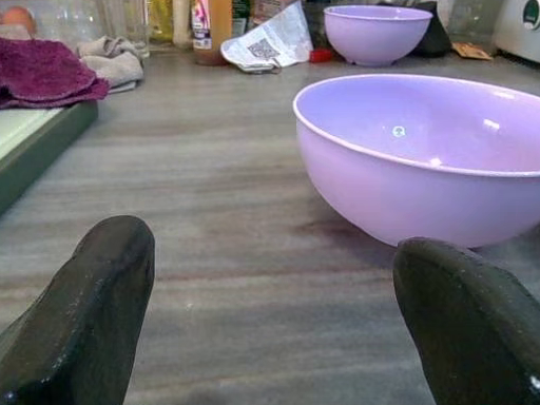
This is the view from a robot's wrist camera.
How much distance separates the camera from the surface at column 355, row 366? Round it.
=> About 0.16 m.
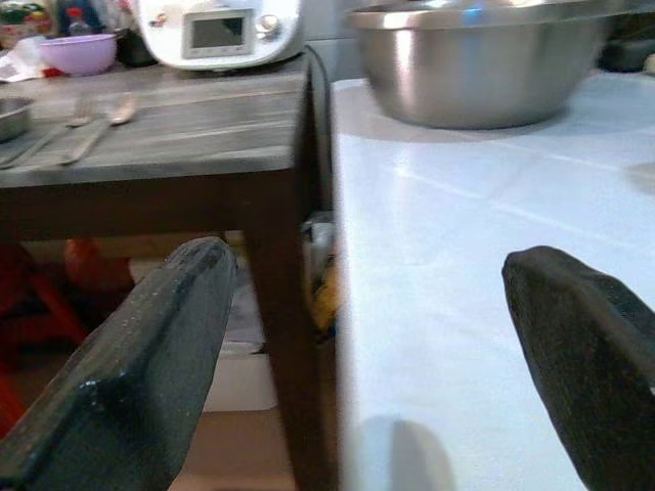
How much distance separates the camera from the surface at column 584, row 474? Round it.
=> About 0.07 m.
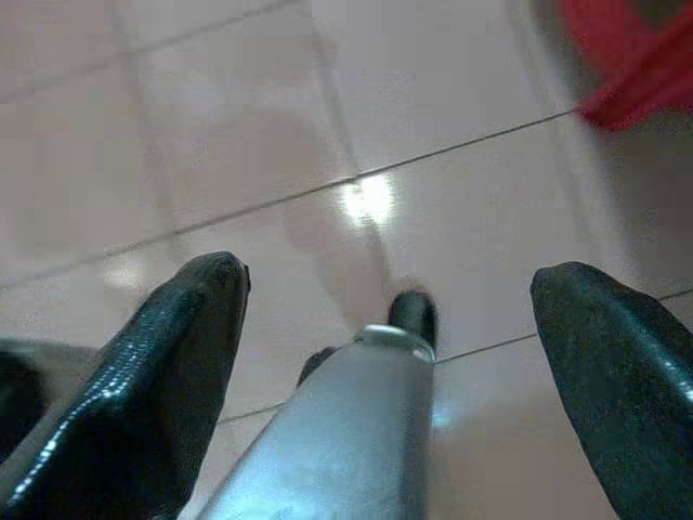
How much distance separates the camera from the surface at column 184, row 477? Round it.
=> About 0.07 m.
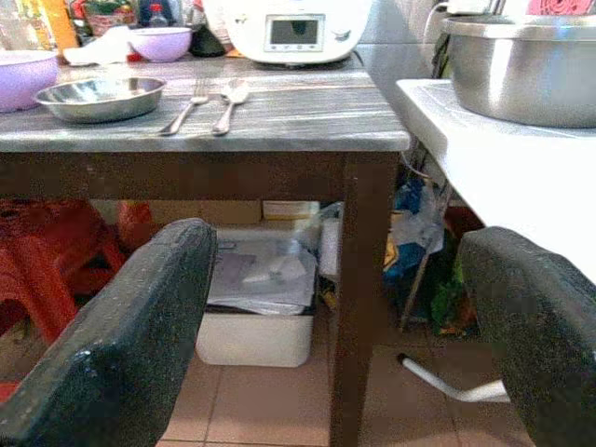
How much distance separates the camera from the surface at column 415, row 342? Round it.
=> About 1.06 m.
